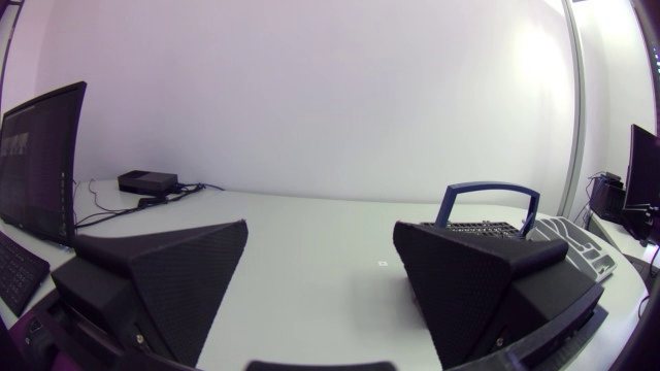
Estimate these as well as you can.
Prompt: Give the depth of the basket near (483, 187) relative to the camera.
Options: 28 centimetres | 54 centimetres
Response: 28 centimetres

Prompt: Which sits closer to the camera, the point at (355, 357) or the point at (241, 9), in this frame?
Options: the point at (241, 9) | the point at (355, 357)
Response: the point at (355, 357)

Prompt: As seen in the photo, which lies farther from the camera: the point at (331, 299) or the point at (165, 115)?
Options: the point at (165, 115) | the point at (331, 299)
Response: the point at (165, 115)

